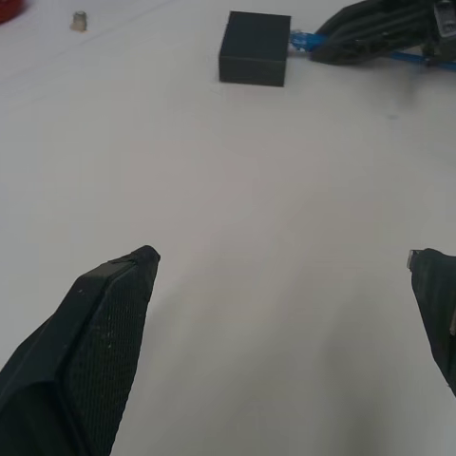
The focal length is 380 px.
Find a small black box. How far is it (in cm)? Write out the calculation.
Location: (256, 38)
Endpoints: (222, 46), (287, 51)
Apparent span = sqrt((287 - 222)**2 + (51 - 46)**2) = 65 px
True span ~ 4.3 cm
Depth = focal length * true span / apparent span = 380 * 4.3 / 65 = 25.1 cm
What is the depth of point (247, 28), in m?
0.256
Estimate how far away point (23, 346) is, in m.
0.063
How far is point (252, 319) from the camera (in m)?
0.144
